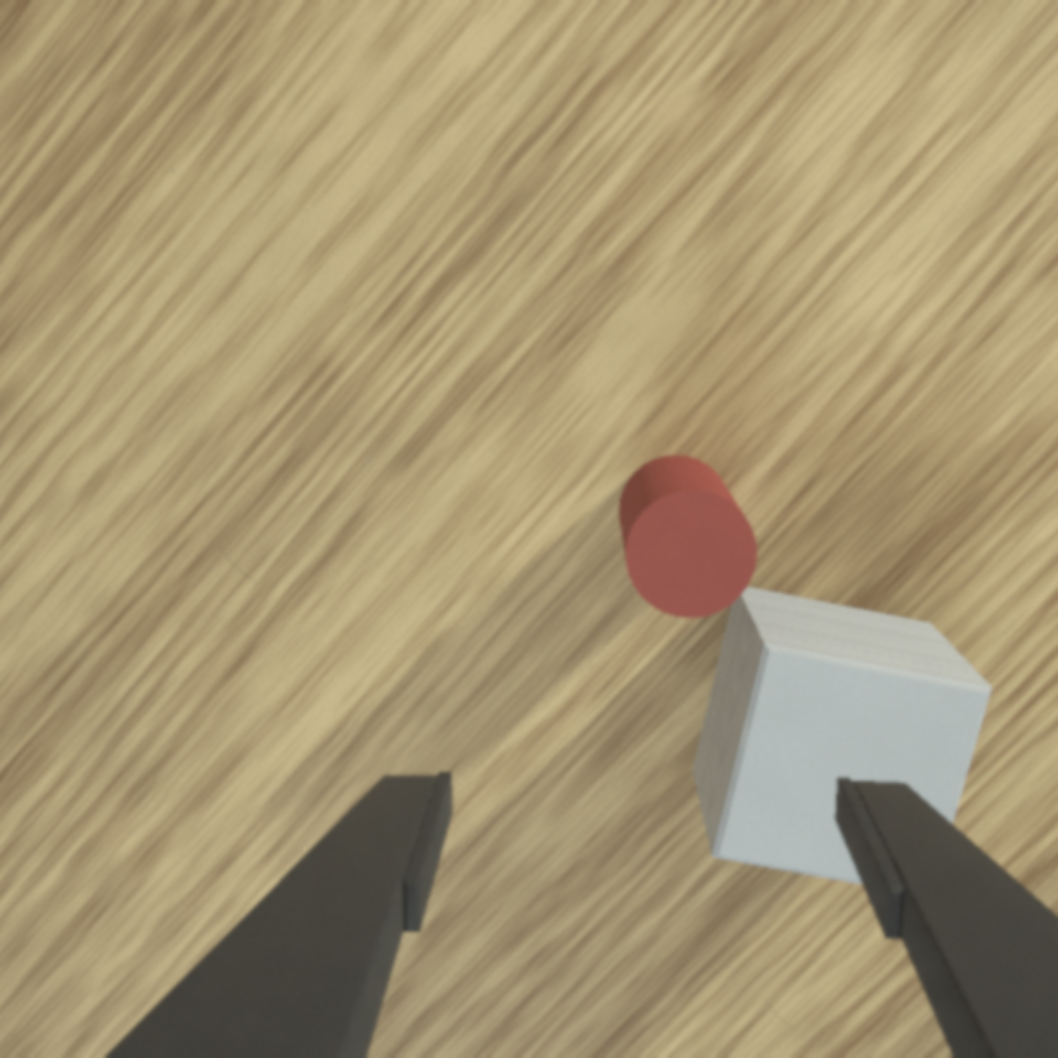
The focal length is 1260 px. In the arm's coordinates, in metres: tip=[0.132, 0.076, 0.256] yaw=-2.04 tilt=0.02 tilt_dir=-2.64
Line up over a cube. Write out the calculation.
Cube: at (825, 724)
Where the gripper would land: (609, 518)
Offset right in the image ≈ 0.044 m
Offset up in the image ≈ -0.034 m
Image right, in the arm's axes = (cos(yaw), sin(yaw)) = (cos(-2.04), sin(-2.04)) = (-0.452, -0.892)
Image up, in the arm's axes = (-sin(yaw), cos(yaw)) = (0.892, -0.452)
Move = offset right * image right + offset up * image up = 0.044 * (-0.452, -0.892) + (-0.034) * (0.892, -0.452) = (-0.050, -0.024) m
New position = tip + move = (0.132, 0.076) + (-0.050, -0.024) = (0.082, 0.052) m
Distance to move = sqrt((-0.050)^2 + (-0.024)^2) = 0.055 m
Already lined up (within 0.02 m)? 0.055 >= 0.02, so no
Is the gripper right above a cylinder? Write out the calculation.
Cylinder: at (684, 538)
Where the gripper would land: (609, 518)
Offset right in the image ≈ 0.014 m
Offset up in the image ≈ 0.005 m
Image right, in the arm's axes = (cos(yaw), sin(yaw)) = (cos(-2.04), sin(-2.04)) = (-0.452, -0.892)
Image up, in the arm's axes = (-sin(yaw), cos(yaw)) = (0.892, -0.452)
Move = offset right * image right + offset up * image up = 0.014 * (-0.452, -0.892) + 0.005 * (0.892, -0.452) = (-0.002, -0.015) m
New position = tip + move = (0.132, 0.076) + (-0.002, -0.015) = (0.130, 0.061) m
Distance to move = sqrt((-0.002)^2 + (-0.015)^2) = 0.015 m
Lined up (within 0.02 m)? 0.015 < 0.02, so yes
